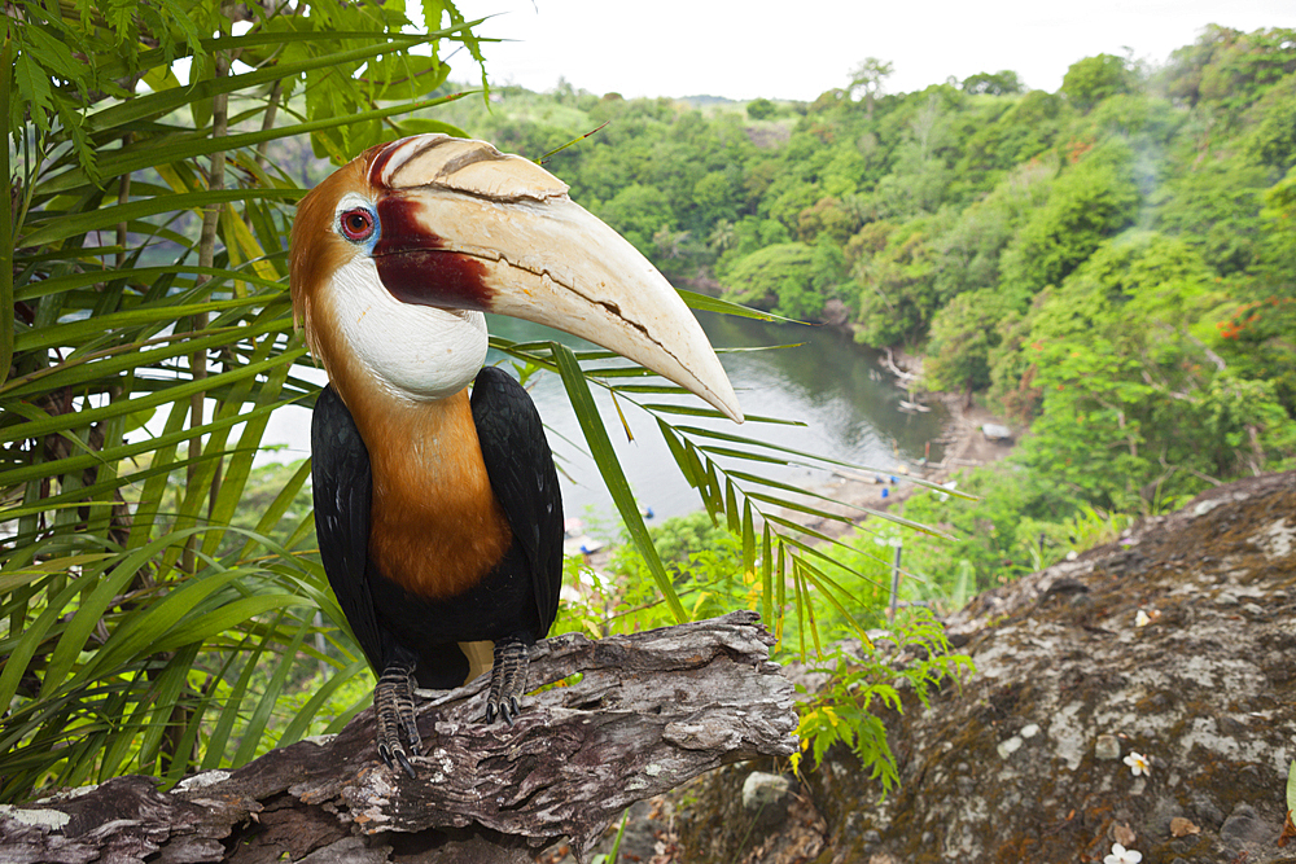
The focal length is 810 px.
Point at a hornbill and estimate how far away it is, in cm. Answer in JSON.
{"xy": [420, 425], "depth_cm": 50.3}
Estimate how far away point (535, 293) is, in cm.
44.1
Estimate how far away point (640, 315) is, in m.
0.426
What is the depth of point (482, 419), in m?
0.537
